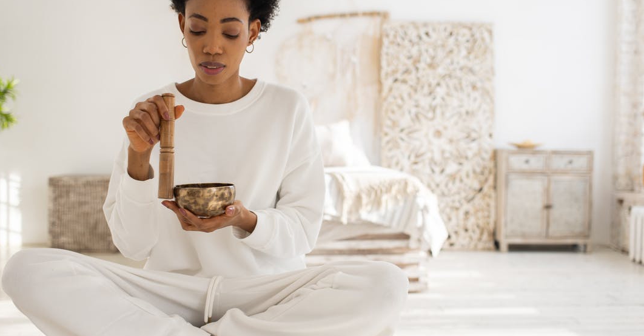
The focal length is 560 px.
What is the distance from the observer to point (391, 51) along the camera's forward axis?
488 centimetres

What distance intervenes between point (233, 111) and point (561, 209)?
3.75m

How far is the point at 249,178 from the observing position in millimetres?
1613

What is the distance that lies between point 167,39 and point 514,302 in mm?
3503

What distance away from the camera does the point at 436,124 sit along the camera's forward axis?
4.87 meters

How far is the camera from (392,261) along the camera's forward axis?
340 cm

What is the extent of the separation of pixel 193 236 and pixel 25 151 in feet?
12.5

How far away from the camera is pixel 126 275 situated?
1.44 m

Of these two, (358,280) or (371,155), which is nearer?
(358,280)

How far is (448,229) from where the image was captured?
4882 mm

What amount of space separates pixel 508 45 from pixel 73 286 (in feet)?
14.7

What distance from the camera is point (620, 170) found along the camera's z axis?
16.1 feet

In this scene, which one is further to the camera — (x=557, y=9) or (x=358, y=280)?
(x=557, y=9)

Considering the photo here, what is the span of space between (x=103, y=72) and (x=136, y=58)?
1.00 ft

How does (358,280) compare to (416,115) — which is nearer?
(358,280)

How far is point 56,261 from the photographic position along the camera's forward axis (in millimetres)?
1337

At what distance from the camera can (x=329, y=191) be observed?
3.34 m

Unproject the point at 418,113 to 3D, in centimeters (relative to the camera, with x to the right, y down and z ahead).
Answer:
(83, -47, 488)

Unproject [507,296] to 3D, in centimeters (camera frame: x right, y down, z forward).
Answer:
(106, 73, 321)

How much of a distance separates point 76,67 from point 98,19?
0.45 metres

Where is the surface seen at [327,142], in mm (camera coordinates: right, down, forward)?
(40, -200, 4406)
